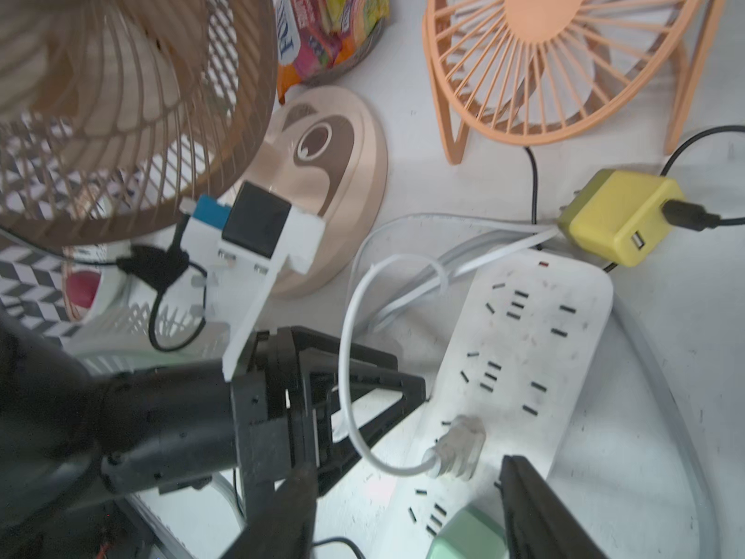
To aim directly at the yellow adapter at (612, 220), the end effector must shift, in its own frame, up.
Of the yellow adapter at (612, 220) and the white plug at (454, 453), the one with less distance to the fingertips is the white plug.
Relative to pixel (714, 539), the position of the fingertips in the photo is higher.
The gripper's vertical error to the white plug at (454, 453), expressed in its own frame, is 0.063 m down.
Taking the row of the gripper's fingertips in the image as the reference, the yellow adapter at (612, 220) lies above it.
